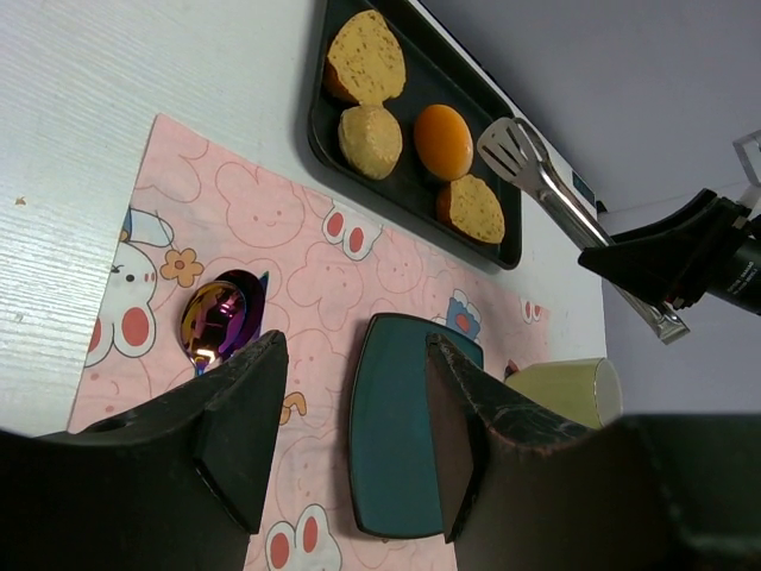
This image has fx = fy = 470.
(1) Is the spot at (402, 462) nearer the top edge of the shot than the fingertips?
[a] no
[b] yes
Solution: a
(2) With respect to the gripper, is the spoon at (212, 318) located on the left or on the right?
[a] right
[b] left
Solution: b
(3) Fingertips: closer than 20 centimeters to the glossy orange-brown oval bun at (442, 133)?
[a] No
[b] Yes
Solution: a
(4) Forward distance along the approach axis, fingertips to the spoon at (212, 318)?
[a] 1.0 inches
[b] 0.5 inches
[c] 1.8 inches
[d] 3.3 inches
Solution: d
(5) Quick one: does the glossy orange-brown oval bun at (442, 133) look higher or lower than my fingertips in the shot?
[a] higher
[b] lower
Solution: a
